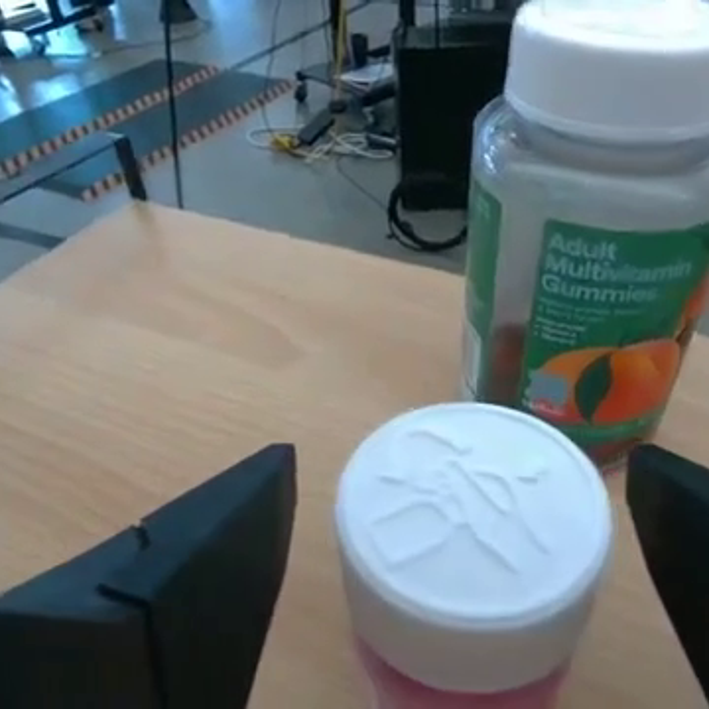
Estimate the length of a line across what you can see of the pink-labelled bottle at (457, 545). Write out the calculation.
True size ~ 3.6 cm
Edges: (336, 515), (602, 581)
Size in the image = sqrt((602 - 336)**2 + (581 - 515)**2) = 274 px
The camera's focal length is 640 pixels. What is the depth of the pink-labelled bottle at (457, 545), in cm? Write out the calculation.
Depth = focal length * true size / size in the image = 640 * 3.6 / 274 = 8.4 cm
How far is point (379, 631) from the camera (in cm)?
8.5
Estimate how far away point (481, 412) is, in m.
0.101
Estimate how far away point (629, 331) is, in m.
0.148
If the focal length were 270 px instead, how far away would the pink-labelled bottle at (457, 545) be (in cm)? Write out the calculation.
Depth = focal length * true size / size in the image = 270 * 3.6 / 274 = 3.5 cm
